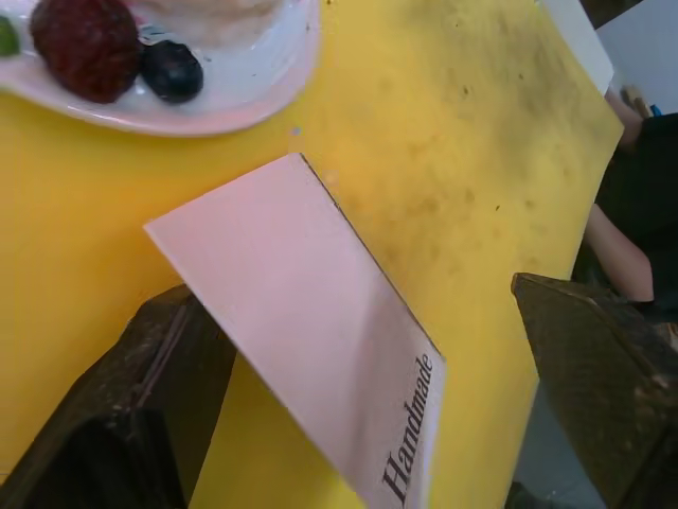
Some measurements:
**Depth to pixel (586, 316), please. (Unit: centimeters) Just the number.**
7.2

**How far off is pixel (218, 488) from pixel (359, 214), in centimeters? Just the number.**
8.3

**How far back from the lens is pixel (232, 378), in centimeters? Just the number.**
9.0

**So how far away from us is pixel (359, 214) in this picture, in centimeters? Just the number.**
13.3

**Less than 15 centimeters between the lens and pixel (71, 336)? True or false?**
True.

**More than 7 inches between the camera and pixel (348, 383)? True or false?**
False.

